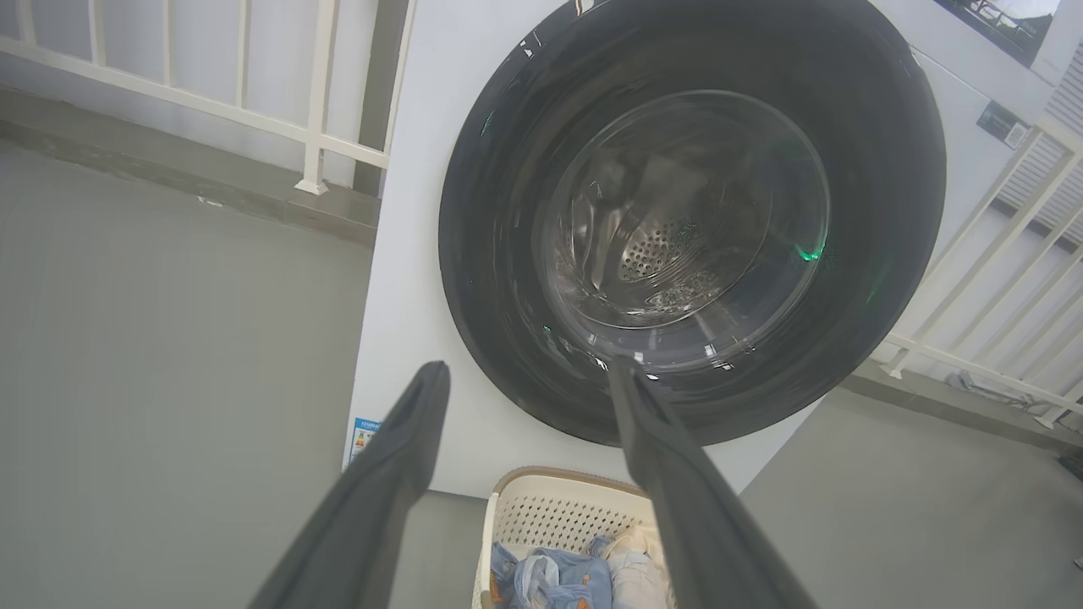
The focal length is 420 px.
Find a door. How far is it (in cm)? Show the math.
Pixel: (498, 211)
Opposite edges: (439, 222), (938, 222)
Span in the image = 938 − 439 = 499 px
Actual span ≈ 47.8 cm
Depth = focal length × actual span / span in the image = 420 × 47.8 / 499 = 40.2 cm
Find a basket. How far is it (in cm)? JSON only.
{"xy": [550, 512], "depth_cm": 59.2}
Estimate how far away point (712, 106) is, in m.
0.378
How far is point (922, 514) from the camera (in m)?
1.049
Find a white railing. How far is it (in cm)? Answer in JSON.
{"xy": [279, 127], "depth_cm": 115.9}
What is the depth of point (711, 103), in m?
0.376
